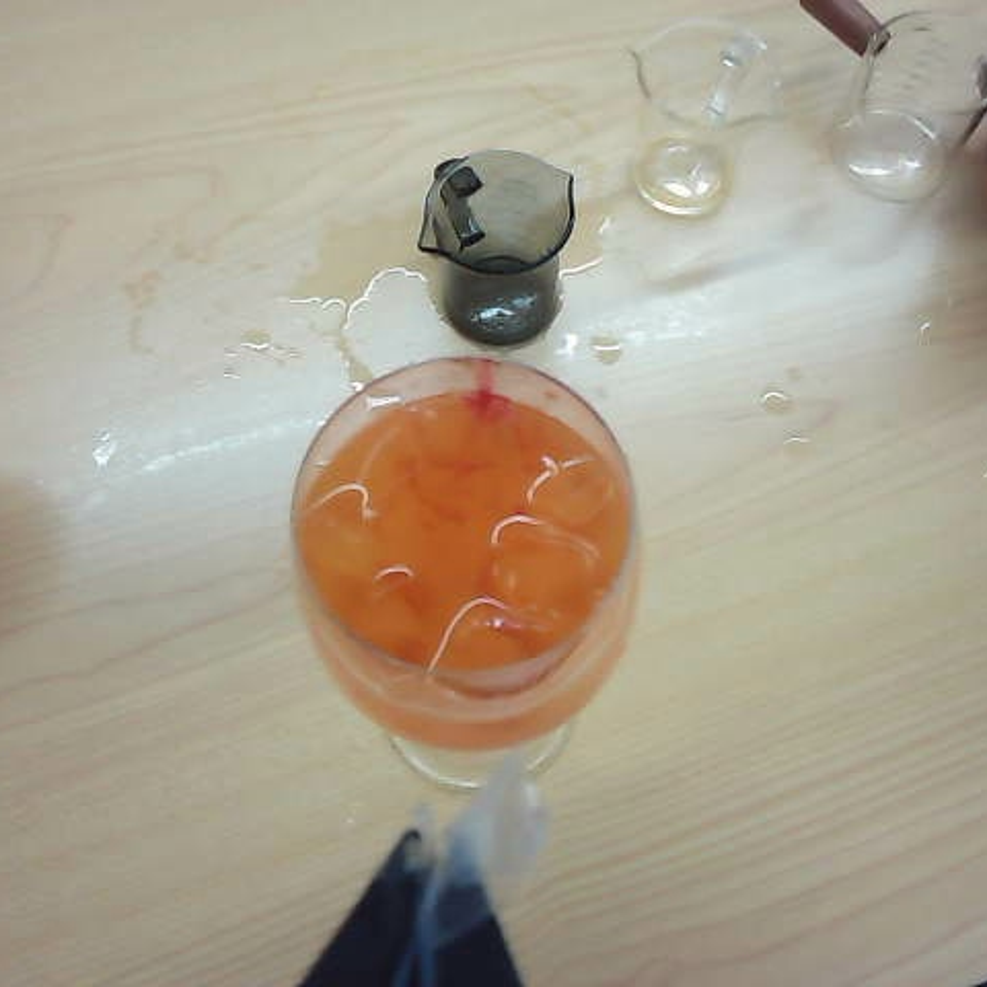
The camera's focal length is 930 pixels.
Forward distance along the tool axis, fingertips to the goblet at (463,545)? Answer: The goblet at (463,545) is 9.8 centimeters ahead.
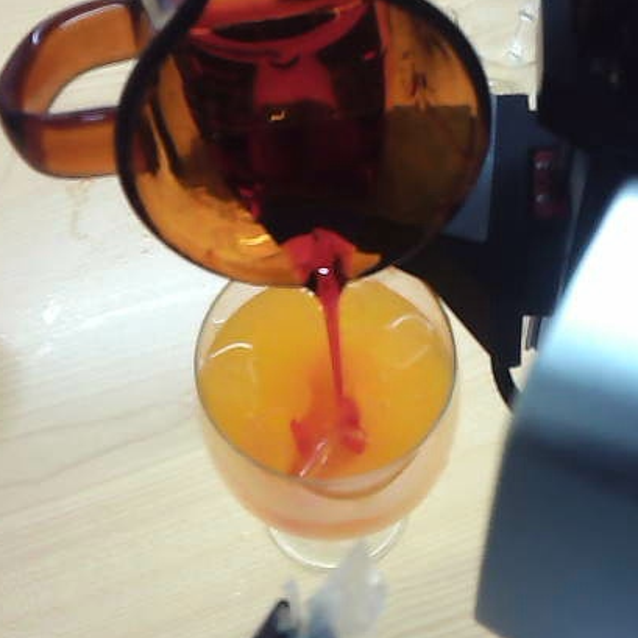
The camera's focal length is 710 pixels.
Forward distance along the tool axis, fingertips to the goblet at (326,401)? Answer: The goblet at (326,401) is 9.2 centimeters ahead.
